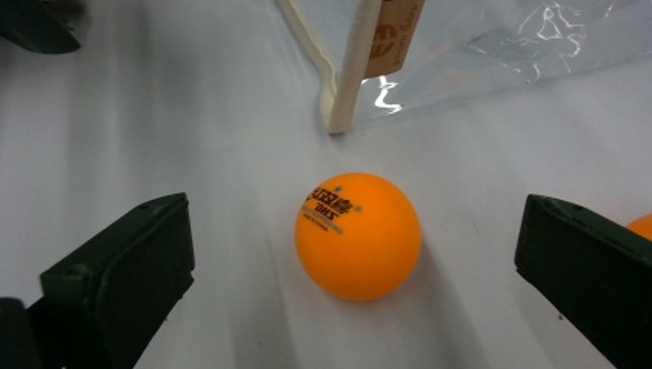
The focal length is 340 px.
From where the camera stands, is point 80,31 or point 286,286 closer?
point 286,286

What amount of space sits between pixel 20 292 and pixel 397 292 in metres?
0.133

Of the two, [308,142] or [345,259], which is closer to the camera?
[345,259]

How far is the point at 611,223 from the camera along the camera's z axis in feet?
0.226

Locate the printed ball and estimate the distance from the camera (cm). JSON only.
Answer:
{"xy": [357, 234], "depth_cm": 9.0}

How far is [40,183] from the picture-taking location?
140 millimetres

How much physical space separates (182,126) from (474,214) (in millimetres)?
132

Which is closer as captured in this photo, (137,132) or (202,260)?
(202,260)

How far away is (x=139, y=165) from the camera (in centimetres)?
14.4

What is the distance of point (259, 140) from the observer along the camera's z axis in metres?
0.149

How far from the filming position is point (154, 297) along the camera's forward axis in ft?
0.224

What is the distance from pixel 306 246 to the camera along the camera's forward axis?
0.317 feet

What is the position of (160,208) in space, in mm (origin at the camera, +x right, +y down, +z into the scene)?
(-37, 5, 75)

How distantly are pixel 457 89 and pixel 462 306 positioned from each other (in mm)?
101

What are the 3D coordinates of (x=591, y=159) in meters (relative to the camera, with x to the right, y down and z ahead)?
(0.115, -0.011, 0.143)

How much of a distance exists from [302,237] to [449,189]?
0.071m

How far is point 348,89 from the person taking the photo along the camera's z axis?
120 mm

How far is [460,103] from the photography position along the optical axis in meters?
0.158
